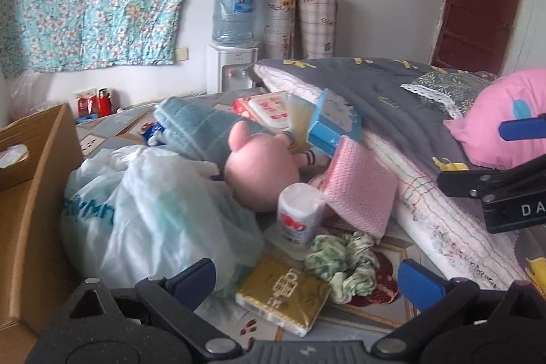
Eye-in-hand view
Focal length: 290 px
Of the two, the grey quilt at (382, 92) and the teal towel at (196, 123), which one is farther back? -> The grey quilt.
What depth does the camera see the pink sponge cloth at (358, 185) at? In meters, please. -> 0.304m.
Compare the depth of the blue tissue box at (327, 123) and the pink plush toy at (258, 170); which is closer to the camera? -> The pink plush toy.
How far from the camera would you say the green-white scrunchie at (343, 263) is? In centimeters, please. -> 28.0cm.
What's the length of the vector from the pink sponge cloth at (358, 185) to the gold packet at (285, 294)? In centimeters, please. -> 13.5cm.
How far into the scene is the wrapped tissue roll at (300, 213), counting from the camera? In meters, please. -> 0.285m.
